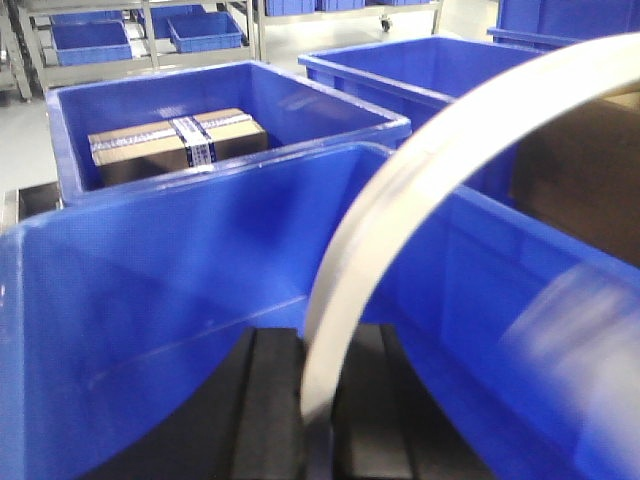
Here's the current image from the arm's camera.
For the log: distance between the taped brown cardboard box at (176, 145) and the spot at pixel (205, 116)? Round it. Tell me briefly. It comes to 5 inches.
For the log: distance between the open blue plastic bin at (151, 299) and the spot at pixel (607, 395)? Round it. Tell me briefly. It comes to 14 inches.
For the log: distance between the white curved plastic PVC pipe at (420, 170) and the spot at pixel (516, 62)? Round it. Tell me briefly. It comes to 34 inches.
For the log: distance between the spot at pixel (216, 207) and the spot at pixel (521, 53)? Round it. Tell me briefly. It comes to 26 inches.
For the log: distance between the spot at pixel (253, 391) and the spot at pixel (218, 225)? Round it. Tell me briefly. It comes to 14 inches.
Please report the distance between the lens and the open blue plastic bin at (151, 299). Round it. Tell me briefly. 17 inches, roughly.
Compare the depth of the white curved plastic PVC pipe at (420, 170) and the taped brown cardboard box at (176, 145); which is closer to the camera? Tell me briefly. The white curved plastic PVC pipe, I think.
